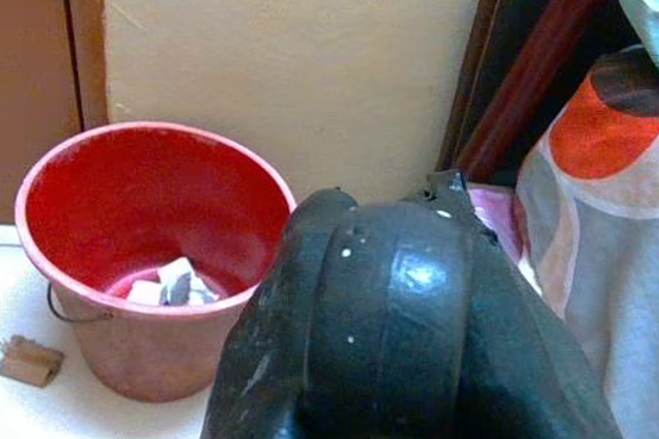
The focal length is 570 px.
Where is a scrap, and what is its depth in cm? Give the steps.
Location: (31, 361)
Edge pixels: (1, 352), (58, 371)
Span in pixels = sqrt((58 - 1)^2 + (371 - 352)^2) = 60 px
Actual span: about 7.6 cm
Depth = focal length * actual span / span in pixels = 570 * 7.6 / 60 = 72.2 cm
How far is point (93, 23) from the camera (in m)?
0.64
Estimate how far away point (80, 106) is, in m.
0.72
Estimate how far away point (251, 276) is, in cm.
76.0
